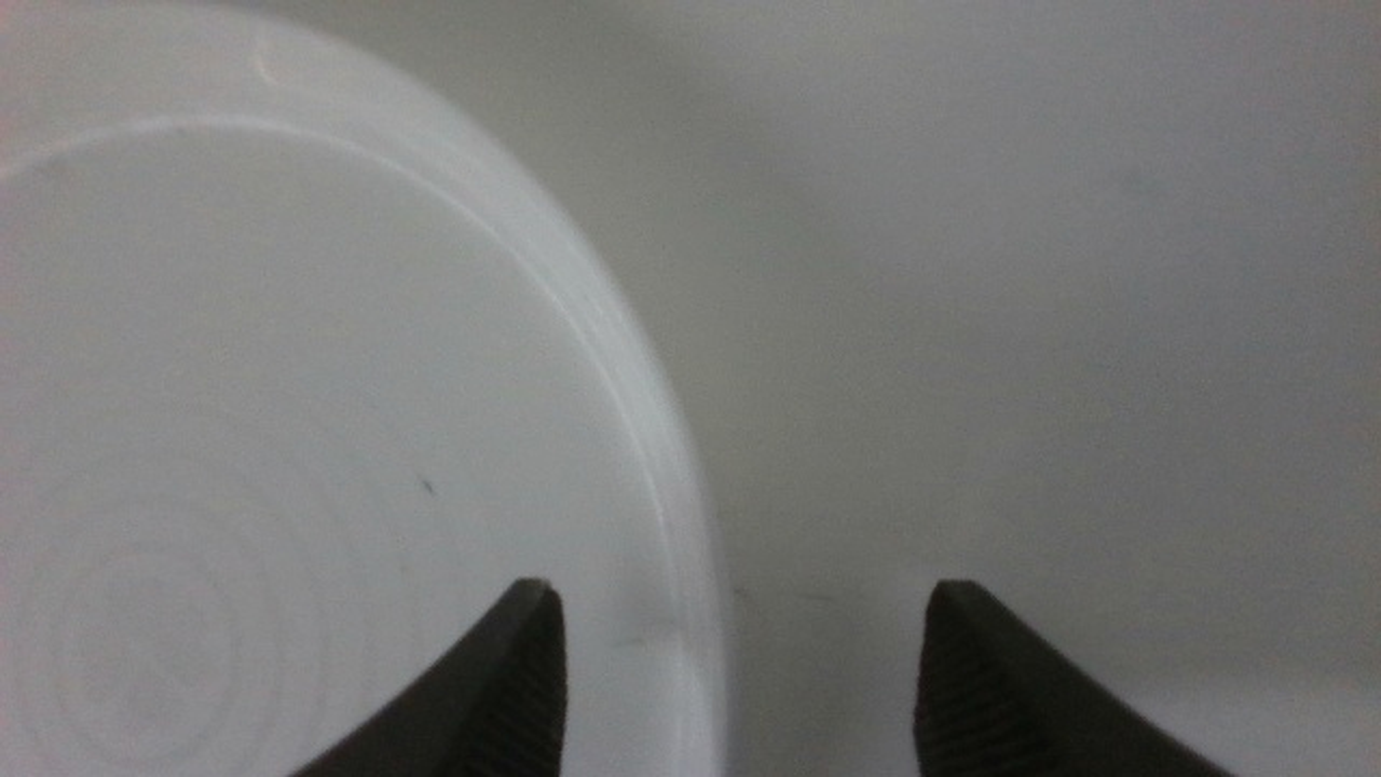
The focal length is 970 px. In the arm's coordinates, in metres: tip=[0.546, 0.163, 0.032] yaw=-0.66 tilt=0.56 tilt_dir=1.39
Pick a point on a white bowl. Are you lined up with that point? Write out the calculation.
White bowl: at (303, 432)
Spot straight below the gripper: (771, 635)
Error right in the picture ≈ -0.074 m
Error up in the picture ≈ 0.029 m
Picture right, in the arm's axes = (cos(yaw), sin(yaw)) = (cos(-0.66), sin(-0.66)) = (0.790, -0.613)
Picture up, in the arm's axes = (-sin(yaw), cos(yaw)) = (0.613, 0.790)
Move = error right × picture right + error up × picture up = -0.074 × (0.790, -0.613) + 0.029 × (0.613, 0.790) = (-0.041, 0.068) m
New position = tip + move = (0.546, 0.163) + (-0.041, 0.068) = (0.505, 0.231) m
Distance to move = √((-0.041)² + 0.068²) = 0.079 m
Lined up (within 0.02 m)? 0.079 ≥ 0.02, so no
